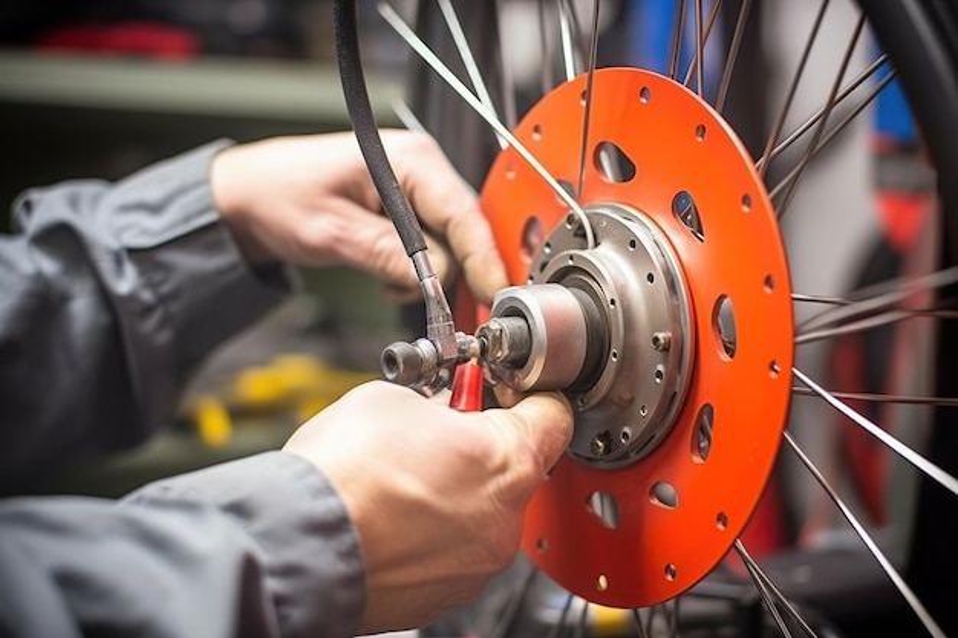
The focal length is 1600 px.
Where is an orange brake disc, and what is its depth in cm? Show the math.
Pixel: (715, 308)
Edge pixels: (641, 74), (669, 597)
Size in pixels = sqrt((669 - 641)^2 + (597 - 74)^2) = 524 px
Physical size: about 23.6 cm
Distance from the camera = focal length * physical size / size in pixels = 1600 * 23.6 / 524 = 72.1 cm
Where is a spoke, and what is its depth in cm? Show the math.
Pixel: (824, 117)
Edge pixels: (781, 218), (863, 14)
Size in pixels = sqrt((863 - 781)^2 + (218 - 14)^2) = 220 px
Physical size: about 10.0 cm
Distance from the camera = focal length * physical size / size in pixels = 1600 * 10.0 / 220 = 72.7 cm
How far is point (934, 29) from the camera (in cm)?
64.9
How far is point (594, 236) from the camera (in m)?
0.747
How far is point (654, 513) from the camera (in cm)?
73.3
